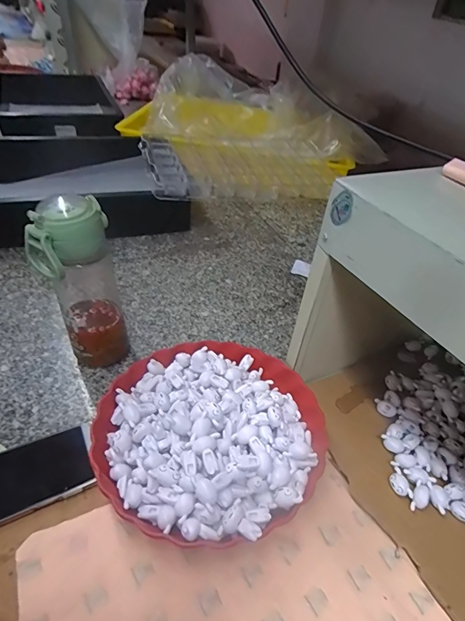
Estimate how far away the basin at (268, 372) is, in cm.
41.2
